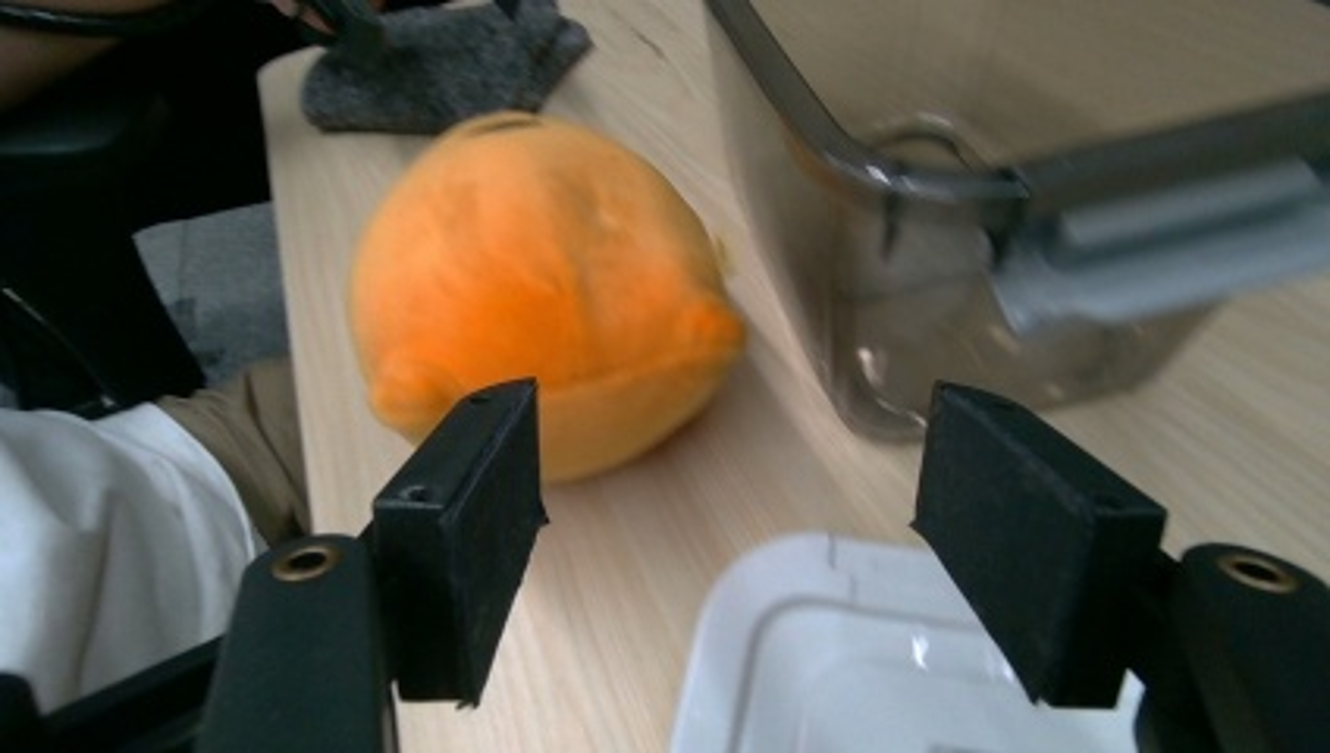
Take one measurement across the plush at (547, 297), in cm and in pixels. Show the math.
Real size ≈ 12.5 cm
Endpoints: (359, 245), (740, 351)
Apparent size = √((740 − 359)² + (351 − 245)²) = 395 px
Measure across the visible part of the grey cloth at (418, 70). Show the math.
Real size ≈ 17.2 cm
Endpoints: (310, 76), (576, 62)
Apparent size = √((576 − 310)² + (76 − 62)²) = 266 px
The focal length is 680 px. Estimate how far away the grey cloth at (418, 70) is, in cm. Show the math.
Depth = focal length × real size / apparent size = 680 × 17.2 / 266 = 44.0 cm
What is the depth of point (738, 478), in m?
0.250
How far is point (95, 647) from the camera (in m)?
0.272
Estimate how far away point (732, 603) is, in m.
0.209
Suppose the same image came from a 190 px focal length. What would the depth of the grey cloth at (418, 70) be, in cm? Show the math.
Depth = focal length × real size / apparent size = 190 × 17.2 / 266 = 12.3 cm
